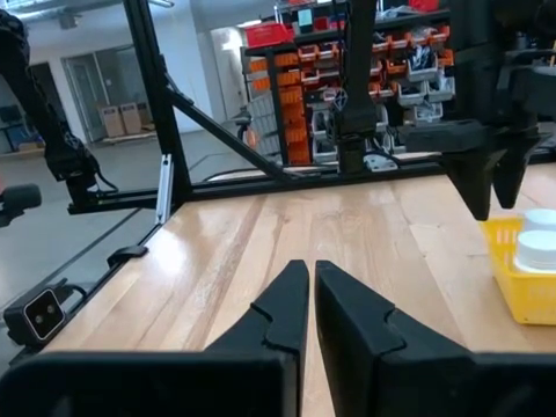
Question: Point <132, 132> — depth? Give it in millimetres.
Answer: Its depth is about 4800 millimetres.

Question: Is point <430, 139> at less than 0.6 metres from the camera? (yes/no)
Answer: Yes

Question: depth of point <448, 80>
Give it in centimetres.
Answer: It's about 221.7 centimetres away.

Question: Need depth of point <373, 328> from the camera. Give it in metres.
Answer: 0.066 metres, roughly.

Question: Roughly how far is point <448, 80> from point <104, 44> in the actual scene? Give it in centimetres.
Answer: My estimate is 408.3 centimetres.

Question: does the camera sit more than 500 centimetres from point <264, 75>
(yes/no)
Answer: No

